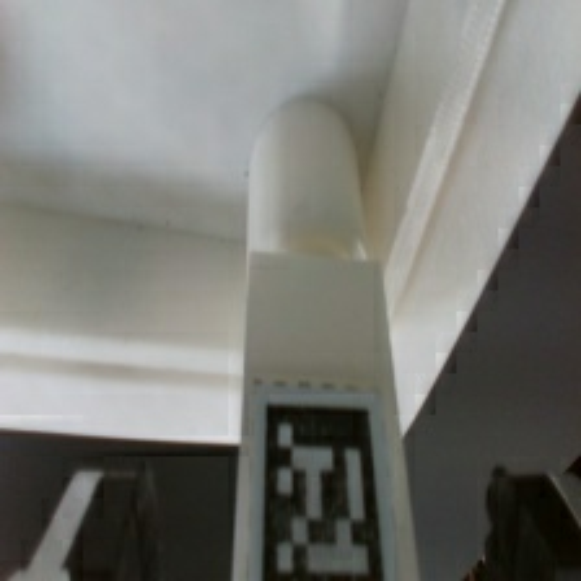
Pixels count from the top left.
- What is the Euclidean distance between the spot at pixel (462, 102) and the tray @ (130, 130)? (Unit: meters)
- 0.081 meters
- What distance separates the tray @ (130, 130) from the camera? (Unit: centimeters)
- 10.8 centimeters
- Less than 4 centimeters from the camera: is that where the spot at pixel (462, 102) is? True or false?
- false
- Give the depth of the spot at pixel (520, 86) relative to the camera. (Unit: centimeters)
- 8.1 centimeters
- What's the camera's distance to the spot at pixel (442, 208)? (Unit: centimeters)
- 9.5 centimeters
